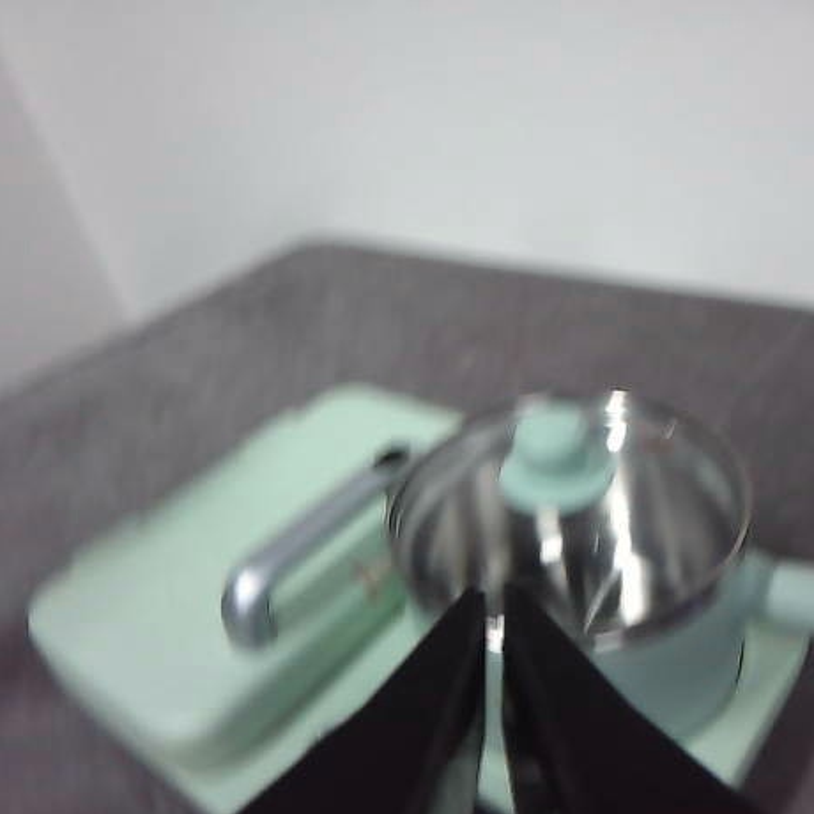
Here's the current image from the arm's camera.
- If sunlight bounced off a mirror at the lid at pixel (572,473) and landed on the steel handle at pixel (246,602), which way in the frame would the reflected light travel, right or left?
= left
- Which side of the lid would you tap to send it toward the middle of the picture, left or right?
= right
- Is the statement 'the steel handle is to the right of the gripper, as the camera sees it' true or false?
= false
